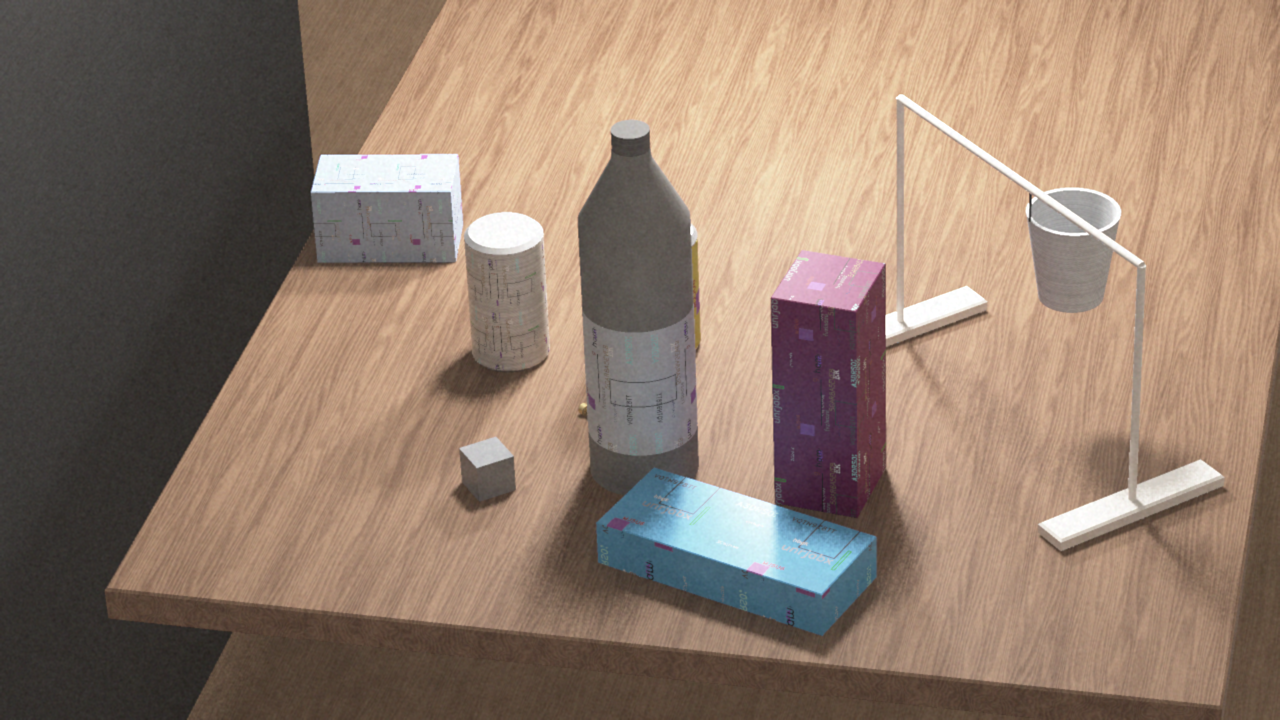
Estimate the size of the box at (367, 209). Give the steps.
Real span: about 13.0 cm
Opposite edges: (312, 209), (461, 209)
Apparent span = 461 - 312 = 149 px
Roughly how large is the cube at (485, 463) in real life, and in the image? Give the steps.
Real span: about 4.4 cm
Opposite edges: (479, 442), (496, 495)
Apparent span = sqrt((496 - 479)^2 + (495 - 442)^2) = 56 px
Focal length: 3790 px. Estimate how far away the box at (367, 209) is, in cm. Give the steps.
Distance = focal length * real span / apparent span = 3790 * 13.0 / 149 = 330.7 cm
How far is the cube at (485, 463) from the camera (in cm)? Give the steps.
Distance = focal length * real span / apparent span = 3790 * 4.4 / 56 = 297.8 cm
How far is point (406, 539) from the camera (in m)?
2.988
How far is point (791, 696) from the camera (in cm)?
409.9
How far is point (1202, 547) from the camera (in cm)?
294.0
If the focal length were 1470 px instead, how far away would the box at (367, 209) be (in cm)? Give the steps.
Distance = focal length * real span / apparent span = 1470 * 13.0 / 149 = 128.3 cm
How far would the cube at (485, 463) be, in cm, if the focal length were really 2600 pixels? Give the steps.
Distance = focal length * real span / apparent span = 2600 * 4.4 / 56 = 204.3 cm
